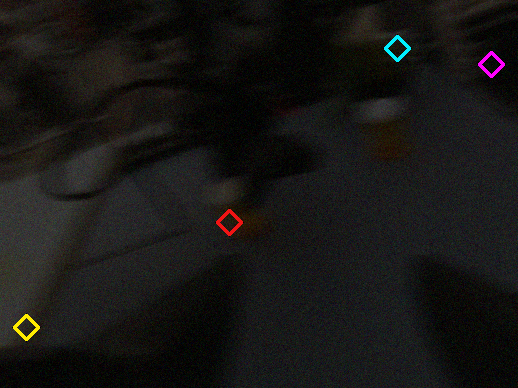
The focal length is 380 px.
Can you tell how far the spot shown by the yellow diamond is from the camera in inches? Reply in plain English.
The spot shown by the yellow diamond sits about 10.0 inches away.
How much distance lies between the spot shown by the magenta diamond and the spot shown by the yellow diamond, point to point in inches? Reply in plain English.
Around 29.3 inches.
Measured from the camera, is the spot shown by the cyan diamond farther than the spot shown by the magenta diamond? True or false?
False
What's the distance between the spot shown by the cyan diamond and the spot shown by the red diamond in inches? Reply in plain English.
That's roughly 12.9 inches.
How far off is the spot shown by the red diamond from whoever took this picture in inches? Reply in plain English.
Roughly 19.2 inches from the viewpoint.
